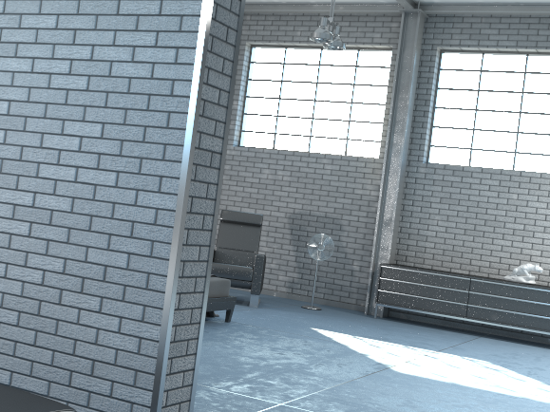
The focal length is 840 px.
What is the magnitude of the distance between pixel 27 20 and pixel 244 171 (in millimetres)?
7799

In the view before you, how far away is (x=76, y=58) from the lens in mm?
3980

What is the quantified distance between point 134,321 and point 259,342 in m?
3.69

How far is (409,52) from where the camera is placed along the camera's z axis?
10.7 m

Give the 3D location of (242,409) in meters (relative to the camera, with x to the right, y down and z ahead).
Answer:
(-0.18, 1.16, 4.79)

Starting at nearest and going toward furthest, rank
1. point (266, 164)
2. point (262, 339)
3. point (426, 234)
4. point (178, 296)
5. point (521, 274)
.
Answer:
point (178, 296), point (262, 339), point (521, 274), point (426, 234), point (266, 164)

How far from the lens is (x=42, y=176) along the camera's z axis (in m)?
4.03

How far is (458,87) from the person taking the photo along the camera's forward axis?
10791 millimetres

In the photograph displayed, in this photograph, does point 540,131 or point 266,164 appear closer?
point 540,131

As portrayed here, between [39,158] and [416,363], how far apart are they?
14.1 feet

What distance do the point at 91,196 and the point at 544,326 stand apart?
692 centimetres

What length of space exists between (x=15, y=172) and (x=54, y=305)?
27.1 inches

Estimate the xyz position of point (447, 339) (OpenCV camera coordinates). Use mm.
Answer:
(1887, 1457, 9188)

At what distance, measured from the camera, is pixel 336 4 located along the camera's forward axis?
11.1 meters

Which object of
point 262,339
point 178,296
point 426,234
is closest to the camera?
point 178,296

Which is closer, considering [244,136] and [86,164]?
[86,164]

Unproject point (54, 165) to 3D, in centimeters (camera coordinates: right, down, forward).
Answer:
(-104, -19, 400)

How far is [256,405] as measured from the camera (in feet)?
16.2

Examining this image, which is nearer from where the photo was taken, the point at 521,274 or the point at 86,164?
the point at 86,164

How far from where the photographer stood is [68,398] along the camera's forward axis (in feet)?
12.7

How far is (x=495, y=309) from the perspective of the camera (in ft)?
31.8

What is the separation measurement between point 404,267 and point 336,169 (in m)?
1.78

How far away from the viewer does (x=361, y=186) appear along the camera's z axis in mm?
11087
